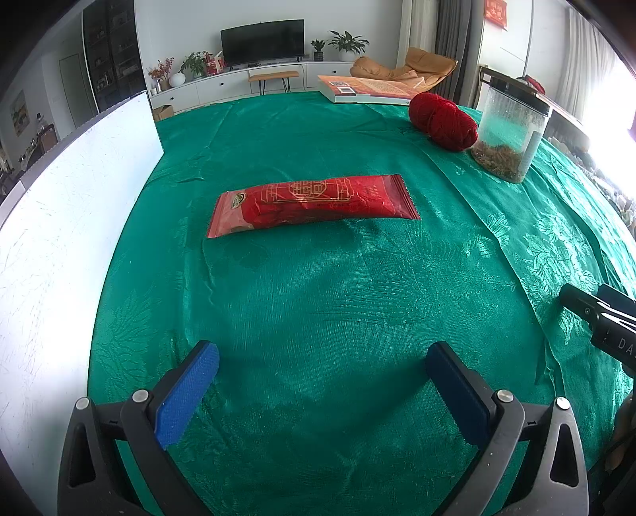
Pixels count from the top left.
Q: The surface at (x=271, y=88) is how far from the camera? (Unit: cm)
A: roughly 193.1 cm
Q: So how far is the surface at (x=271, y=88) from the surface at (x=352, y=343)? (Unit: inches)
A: roughly 105.4 in
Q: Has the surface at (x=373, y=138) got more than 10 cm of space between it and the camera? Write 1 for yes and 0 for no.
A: 1
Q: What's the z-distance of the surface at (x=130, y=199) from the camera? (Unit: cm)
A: roughly 17.4 cm
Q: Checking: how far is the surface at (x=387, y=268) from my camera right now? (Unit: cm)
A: roughly 13.8 cm
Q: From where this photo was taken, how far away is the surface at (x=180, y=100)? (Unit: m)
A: roughly 1.818 m
